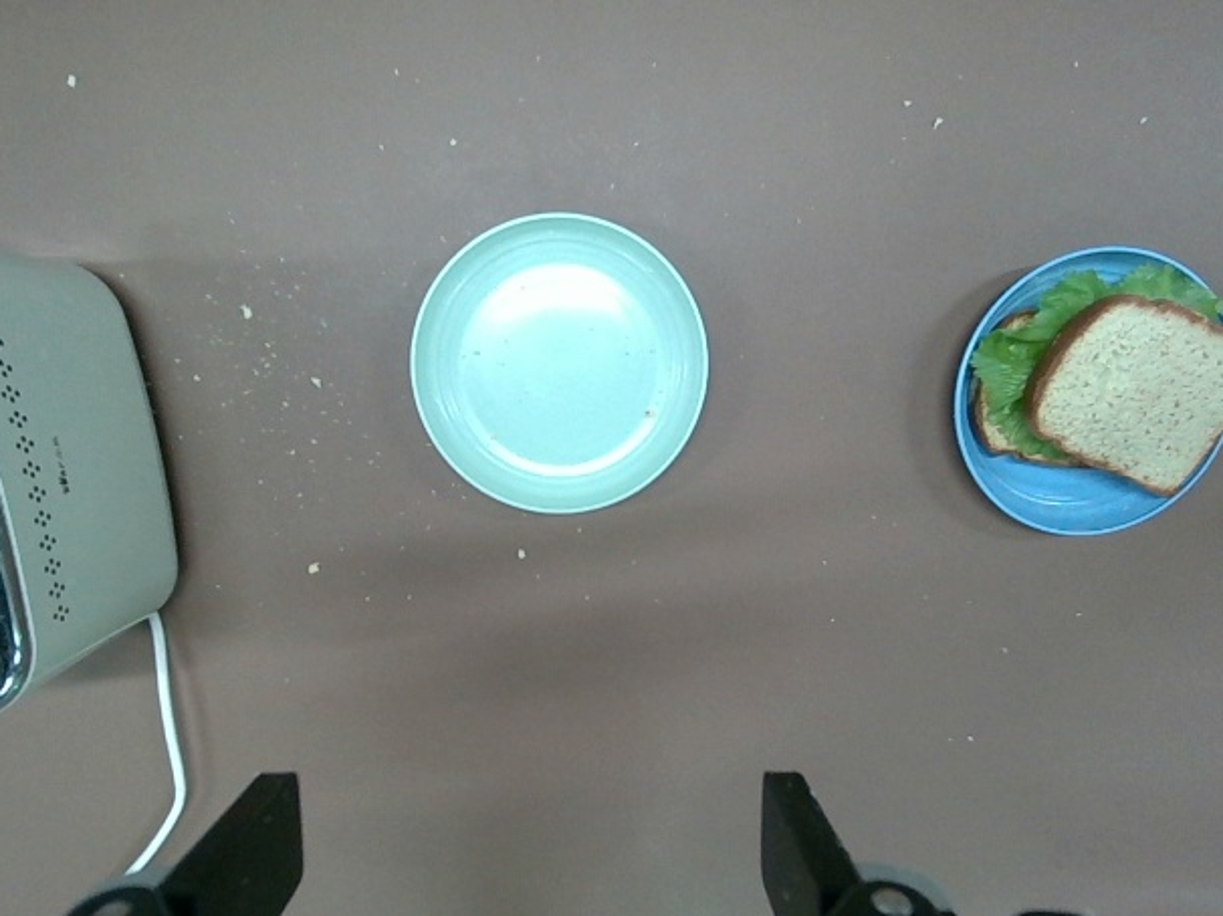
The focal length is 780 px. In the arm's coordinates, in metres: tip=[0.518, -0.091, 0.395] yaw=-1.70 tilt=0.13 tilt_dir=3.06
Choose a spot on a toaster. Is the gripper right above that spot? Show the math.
Toaster: pixel (55, 553)
Spot straight below the gripper: (565, 463)
Gap right in the picture ≈ -0.267 m
Gap up in the picture ≈ -0.018 m
Picture right, in the arm's axes = (cos(yaw), sin(yaw)) = (cos(-1.70), sin(-1.70)) = (-0.129, -0.992)
Picture up, in the arm's axes = (-sin(yaw), cos(yaw)) = (0.992, -0.129)
Move = gap right * picture right + gap up * picture up = -0.267 * (-0.129, -0.992) + (-0.018) * (0.992, -0.129) = (0.017, 0.267) m
New position = tip + move = (0.518, -0.091) + (0.017, 0.267) = (0.535, 0.176) m
Length of the move = sqrt(0.017^2 + 0.267^2) = 0.268 m
Lined up (within 0.02 m)? 0.268 >= 0.02, so no
